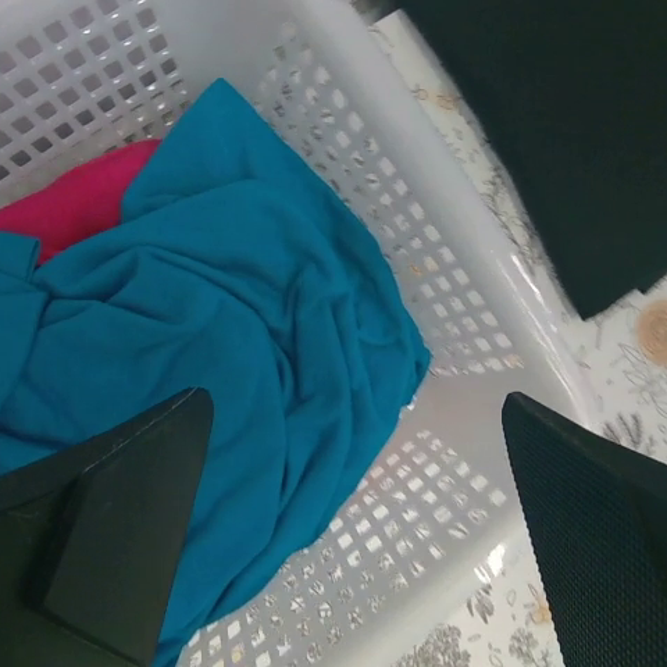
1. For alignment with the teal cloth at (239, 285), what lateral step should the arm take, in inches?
About 1.9 inches left.
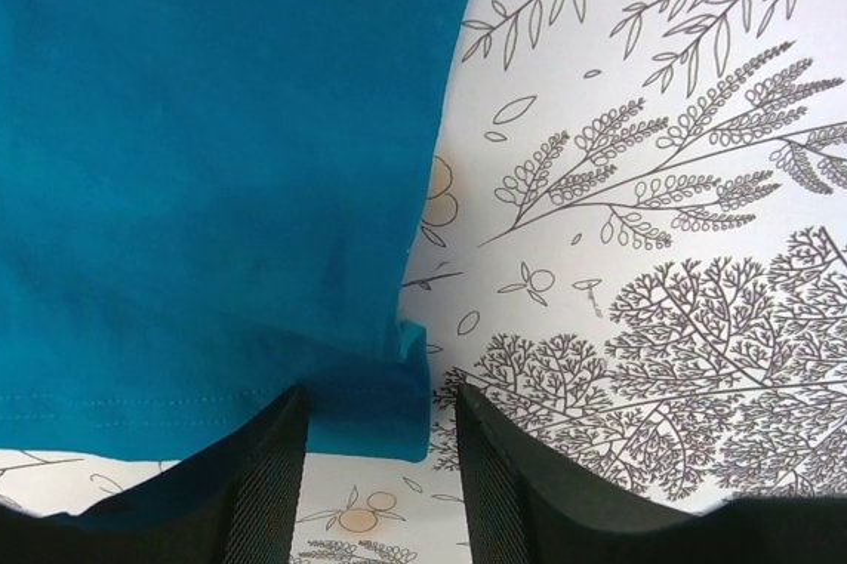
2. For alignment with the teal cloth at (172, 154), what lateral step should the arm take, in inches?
About 1.6 inches left.
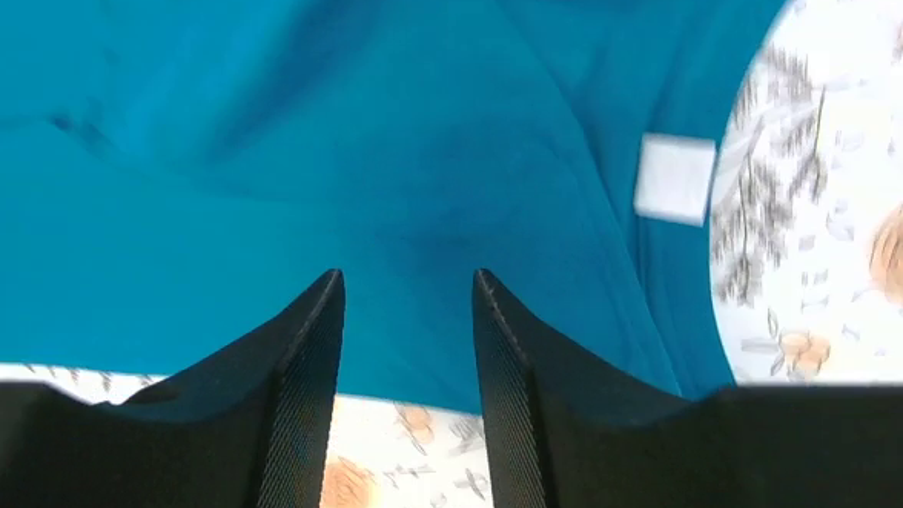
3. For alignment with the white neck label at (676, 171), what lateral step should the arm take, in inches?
About 3.6 inches right.
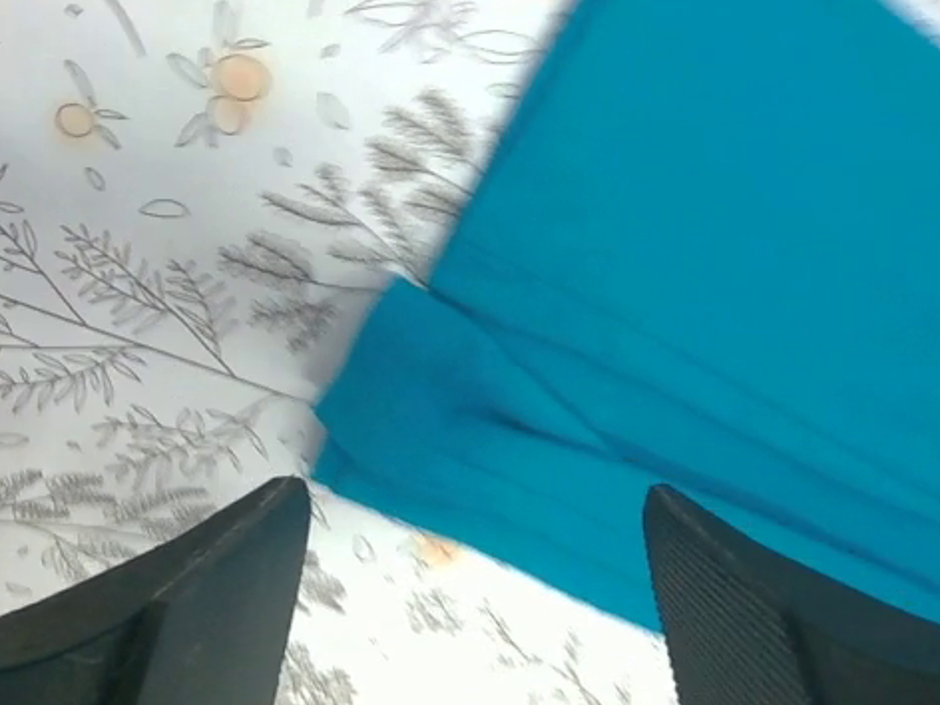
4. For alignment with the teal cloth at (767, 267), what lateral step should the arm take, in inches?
About 3.5 inches right.
